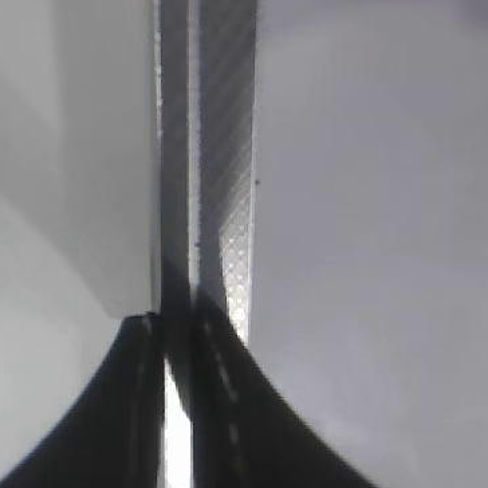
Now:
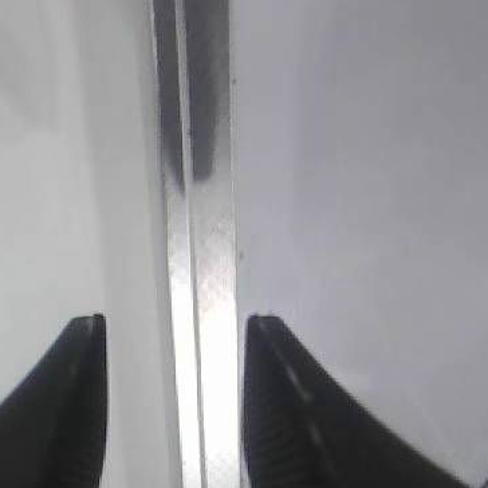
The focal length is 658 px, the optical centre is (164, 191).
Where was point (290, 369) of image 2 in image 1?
on the gripper
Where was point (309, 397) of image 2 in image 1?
on the gripper
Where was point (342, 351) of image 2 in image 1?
out of view
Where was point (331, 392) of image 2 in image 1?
on the gripper
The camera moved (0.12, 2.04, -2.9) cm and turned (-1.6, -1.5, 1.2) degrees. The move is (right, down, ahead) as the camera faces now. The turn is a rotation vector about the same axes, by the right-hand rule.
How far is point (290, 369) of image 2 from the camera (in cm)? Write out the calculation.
In image 1: it moves with the camera, so can't triangulate
Estimated depth ≈ 9.5 cm
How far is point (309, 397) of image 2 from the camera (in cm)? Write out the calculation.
In image 1: it moves with the camera, so can't triangulate
Estimated depth ≈ 8.8 cm
